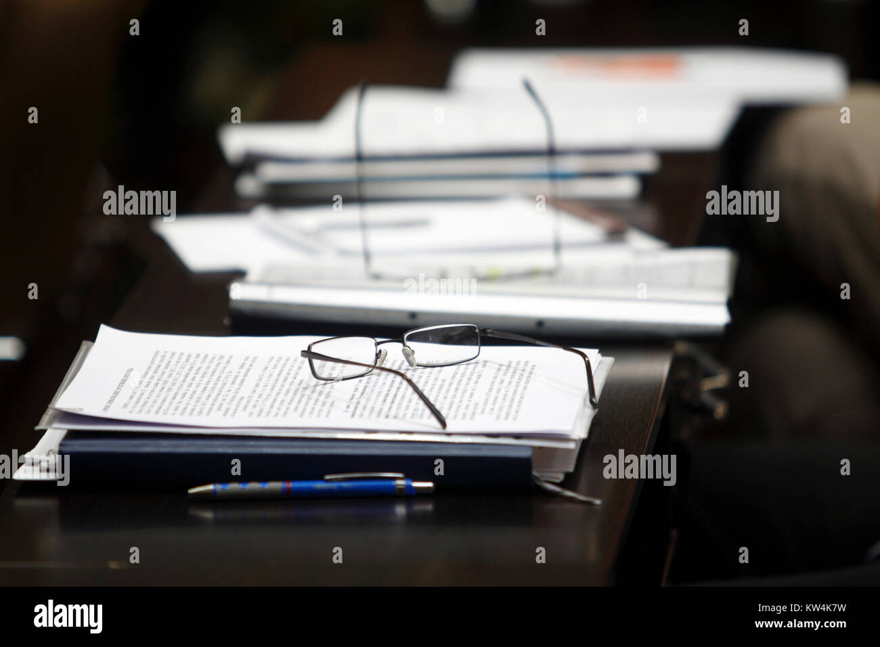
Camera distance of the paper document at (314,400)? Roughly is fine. 84 cm
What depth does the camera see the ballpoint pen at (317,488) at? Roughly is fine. 81 cm
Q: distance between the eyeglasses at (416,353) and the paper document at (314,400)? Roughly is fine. 8 cm
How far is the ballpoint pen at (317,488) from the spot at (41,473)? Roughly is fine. 16 cm
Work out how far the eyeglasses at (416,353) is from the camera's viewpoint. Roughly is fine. 89 cm
